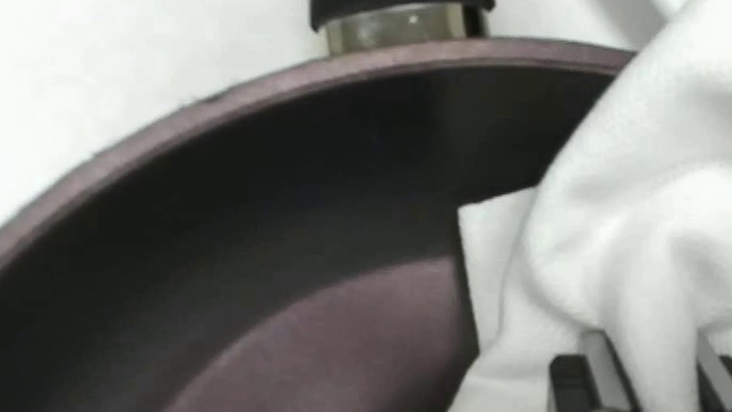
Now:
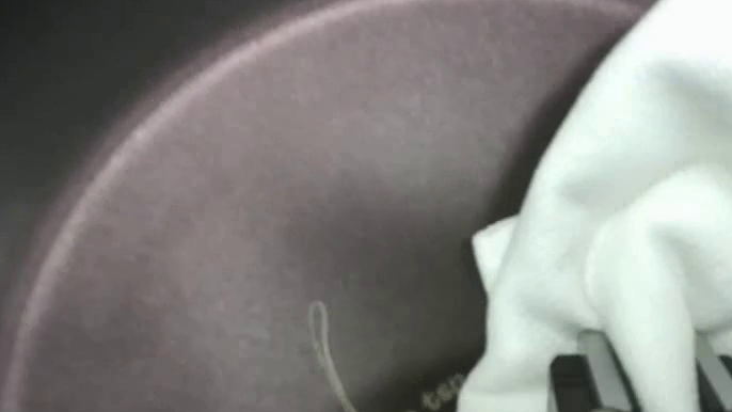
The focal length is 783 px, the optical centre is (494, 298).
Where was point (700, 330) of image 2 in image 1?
moved
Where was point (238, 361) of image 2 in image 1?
out of view
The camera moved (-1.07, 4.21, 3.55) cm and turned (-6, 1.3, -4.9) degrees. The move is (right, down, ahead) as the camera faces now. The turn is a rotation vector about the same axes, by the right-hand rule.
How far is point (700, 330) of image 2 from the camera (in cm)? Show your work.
Match in image 1: it moved, so can't triangulate
Depth ≈ 16.2 cm
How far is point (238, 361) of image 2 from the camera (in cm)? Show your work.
Match in image 1: out of view, so can't triangulate
Depth ≈ 18.2 cm
